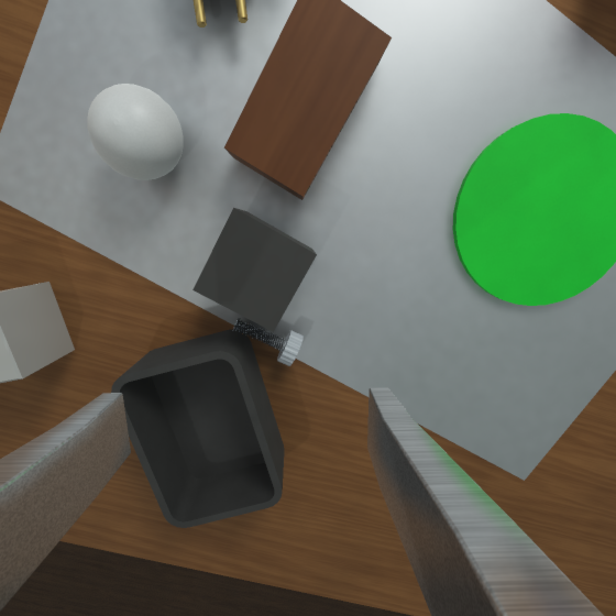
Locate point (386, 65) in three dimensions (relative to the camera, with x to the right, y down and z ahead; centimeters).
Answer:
(4.0, -12.4, 17.4)

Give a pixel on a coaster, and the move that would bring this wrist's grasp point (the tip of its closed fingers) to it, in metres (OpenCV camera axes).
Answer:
(540, 210), offset (0.148, -0.090, 0.082)

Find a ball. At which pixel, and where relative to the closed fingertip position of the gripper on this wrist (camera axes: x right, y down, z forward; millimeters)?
(135, 131), offset (-53, -109, 35)

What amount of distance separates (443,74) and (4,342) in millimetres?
252

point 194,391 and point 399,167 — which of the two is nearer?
point 399,167

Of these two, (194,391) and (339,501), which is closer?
(194,391)

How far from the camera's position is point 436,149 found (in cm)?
18.4

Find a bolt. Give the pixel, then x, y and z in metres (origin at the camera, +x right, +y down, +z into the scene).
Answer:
(283, 344), at (-0.014, 0.021, 0.195)

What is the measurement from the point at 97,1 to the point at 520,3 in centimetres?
20.7

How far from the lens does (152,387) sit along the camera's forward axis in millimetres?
205

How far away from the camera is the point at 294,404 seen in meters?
0.22

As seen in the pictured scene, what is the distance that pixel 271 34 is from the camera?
0.17m

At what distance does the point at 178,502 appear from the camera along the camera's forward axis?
200 mm

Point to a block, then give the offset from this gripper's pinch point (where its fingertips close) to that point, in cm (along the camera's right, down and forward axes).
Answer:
(306,92), offset (1.8, -13.2, 4.6)

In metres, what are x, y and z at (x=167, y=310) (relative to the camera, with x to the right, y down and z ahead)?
(-0.082, 0.002, 0.201)

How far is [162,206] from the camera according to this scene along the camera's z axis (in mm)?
186

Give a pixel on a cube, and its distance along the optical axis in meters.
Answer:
[254,268], 0.154 meters

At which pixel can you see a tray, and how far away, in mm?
(204, 429), 216 mm

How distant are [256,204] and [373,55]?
8.7cm

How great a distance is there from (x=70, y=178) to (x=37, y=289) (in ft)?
0.20

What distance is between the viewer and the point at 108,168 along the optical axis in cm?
18.1

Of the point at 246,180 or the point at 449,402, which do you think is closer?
the point at 246,180

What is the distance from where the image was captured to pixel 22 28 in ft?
0.54
